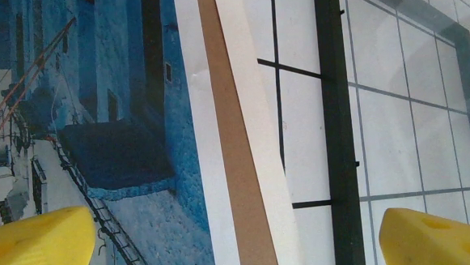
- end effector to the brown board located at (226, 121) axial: 10.5 centimetres
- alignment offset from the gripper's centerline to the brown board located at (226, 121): left 0.5 centimetres, down 2.4 centimetres
